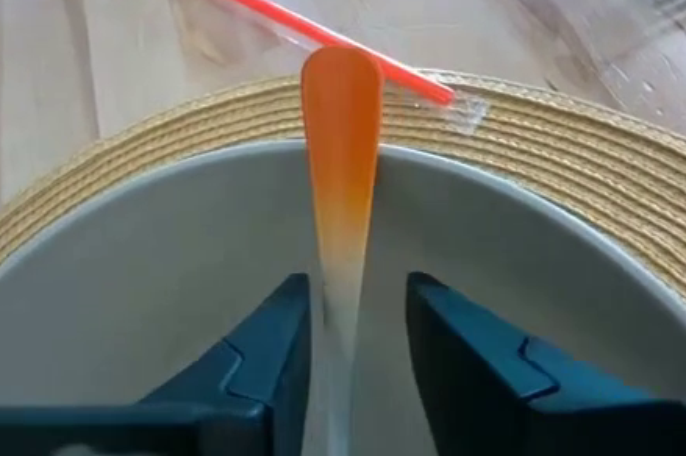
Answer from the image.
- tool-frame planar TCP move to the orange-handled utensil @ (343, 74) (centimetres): left 0.6; up 4.6
